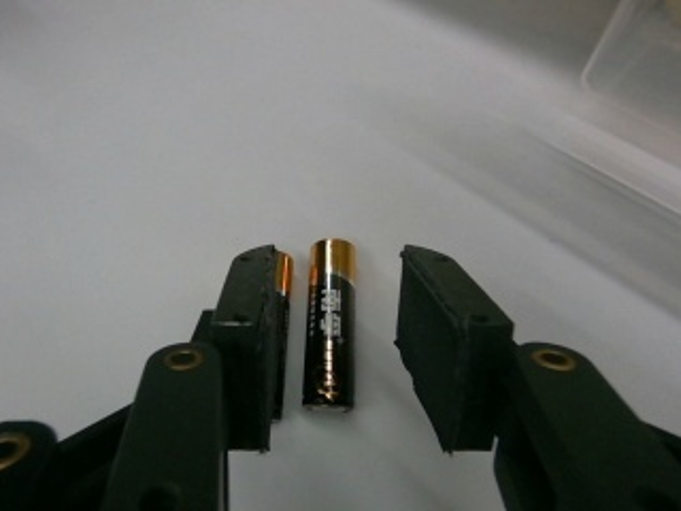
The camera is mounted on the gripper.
So how long's the battery @ [330, 324]?
1. 1.1 centimetres
2. 2.4 centimetres
3. 5.0 centimetres
4. 0.5 centimetres
Answer: 3.
Find the true width of the battery @ [330, 324].
Answer: 1.3 centimetres
Camera distance of the battery @ [330, 324]?
1. 13.3 centimetres
2. 3.7 centimetres
3. 25.1 centimetres
4. 7.0 centimetres
Answer: 1.
